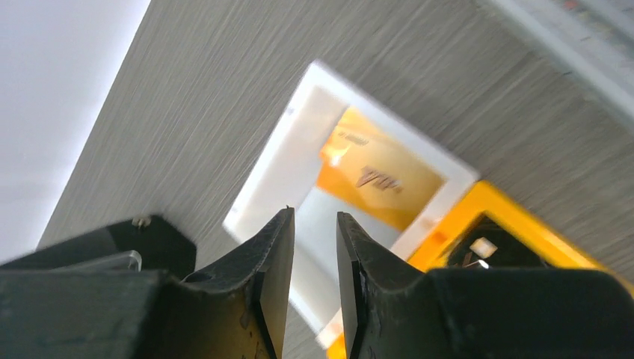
What distance separates point (418, 259) from the camera?
A: 31 cm
B: 58 cm
C: 17 cm
D: 9 cm
C

Is point (442, 248) nearer to the camera than point (390, 189), or the other way round?
A: point (442, 248)
B: point (390, 189)
A

How far into the scene is point (427, 84), counting from the camera?
A: 24 cm
B: 14 cm
A

